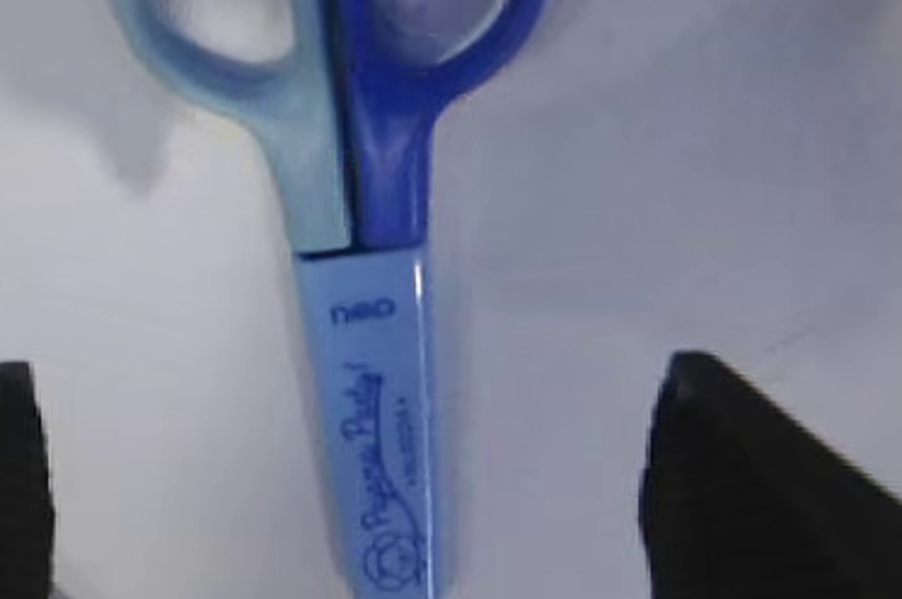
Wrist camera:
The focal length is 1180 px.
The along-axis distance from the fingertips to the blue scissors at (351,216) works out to 1.5in.
